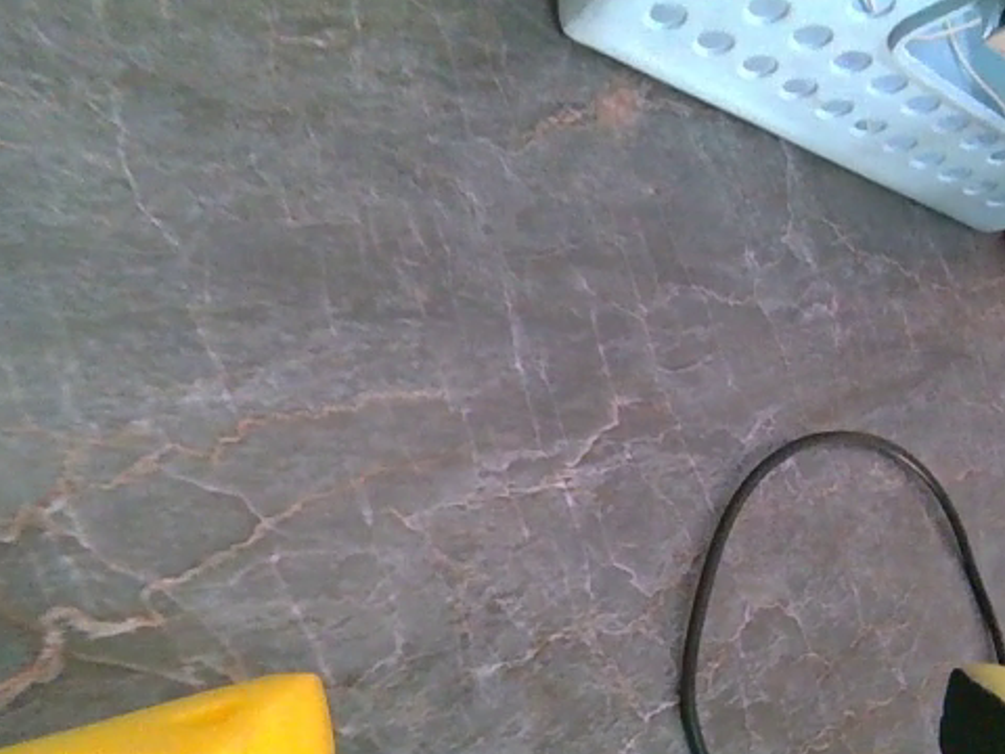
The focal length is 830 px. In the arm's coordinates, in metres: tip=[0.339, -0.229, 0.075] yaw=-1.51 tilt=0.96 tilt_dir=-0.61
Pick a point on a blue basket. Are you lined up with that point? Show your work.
Blue basket: at (895, 36)
Going straight down, the gripper lands at: (395, 679)
Error right in the picture ≈ 0.077 m
Error up in the picture ≈ 0.130 m
Picture right, in the arm's axes = (cos(yaw), sin(yaw)) = (cos(-1.51), sin(-1.51)) = (0.061, -0.998)
Picture up, in the arm's axes = (-sin(yaw), cos(yaw)) = (0.998, 0.061)
Move = error right × picture right + error up × picture up = 0.077 × (0.061, -0.998) + 0.130 × (0.998, 0.061) = (0.134, -0.069) m
New position = tip + move = (0.339, -0.229) + (0.134, -0.069) = (0.473, -0.298) m
Length of the move = √(0.134² + (-0.069)²) = 0.151 m
Lined up (within 0.02 m)? 0.151 ≥ 0.02, so no
